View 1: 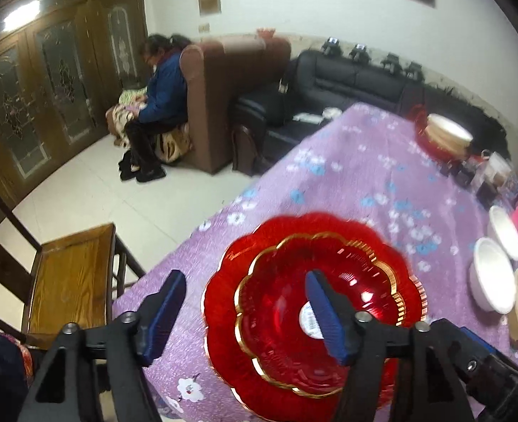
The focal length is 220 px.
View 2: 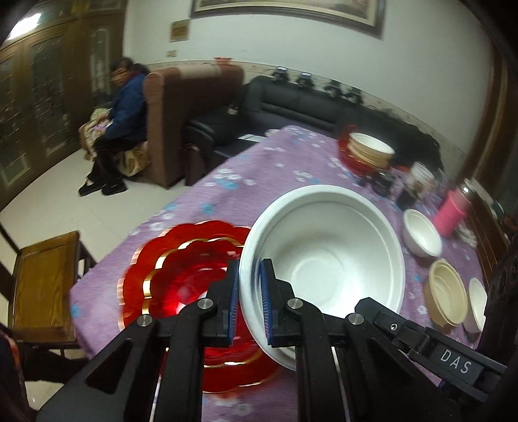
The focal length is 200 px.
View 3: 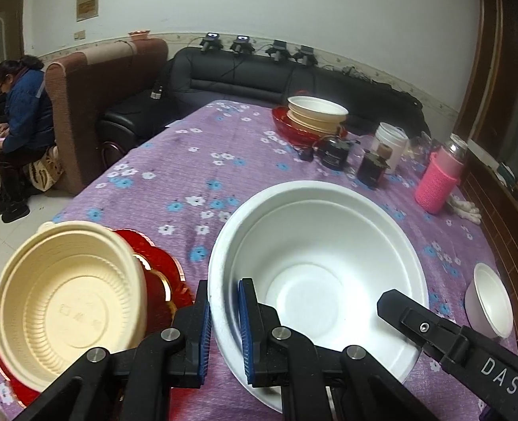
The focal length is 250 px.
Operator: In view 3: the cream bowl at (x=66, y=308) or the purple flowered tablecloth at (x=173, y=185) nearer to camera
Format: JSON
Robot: {"value": "cream bowl"}
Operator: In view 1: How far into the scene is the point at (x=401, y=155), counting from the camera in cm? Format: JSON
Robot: {"value_cm": 41}
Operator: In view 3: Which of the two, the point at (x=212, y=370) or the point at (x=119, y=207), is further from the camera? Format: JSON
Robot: {"value": "point at (x=119, y=207)"}
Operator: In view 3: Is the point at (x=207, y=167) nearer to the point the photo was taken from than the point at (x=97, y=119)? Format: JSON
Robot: {"value": true}
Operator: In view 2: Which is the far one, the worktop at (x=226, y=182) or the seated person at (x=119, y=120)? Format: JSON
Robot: {"value": "seated person"}
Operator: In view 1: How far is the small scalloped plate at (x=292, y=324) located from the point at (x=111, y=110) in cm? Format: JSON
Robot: {"value_cm": 249}
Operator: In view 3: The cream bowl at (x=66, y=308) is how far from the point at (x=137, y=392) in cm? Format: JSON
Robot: {"value_cm": 18}
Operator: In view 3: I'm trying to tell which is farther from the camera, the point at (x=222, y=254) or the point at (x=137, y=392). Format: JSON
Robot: {"value": "point at (x=222, y=254)"}
